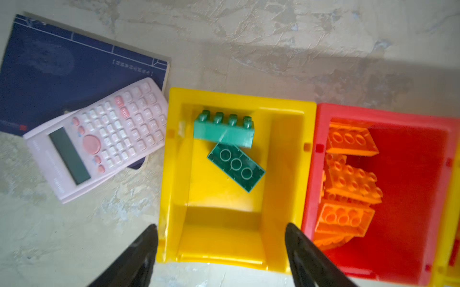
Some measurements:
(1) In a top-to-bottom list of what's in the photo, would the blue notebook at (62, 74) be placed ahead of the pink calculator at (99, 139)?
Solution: yes
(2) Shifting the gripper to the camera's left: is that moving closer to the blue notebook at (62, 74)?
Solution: yes
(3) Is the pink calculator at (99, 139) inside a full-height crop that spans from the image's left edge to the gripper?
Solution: yes
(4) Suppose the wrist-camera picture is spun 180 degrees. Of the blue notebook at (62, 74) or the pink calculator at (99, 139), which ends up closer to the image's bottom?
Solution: the blue notebook
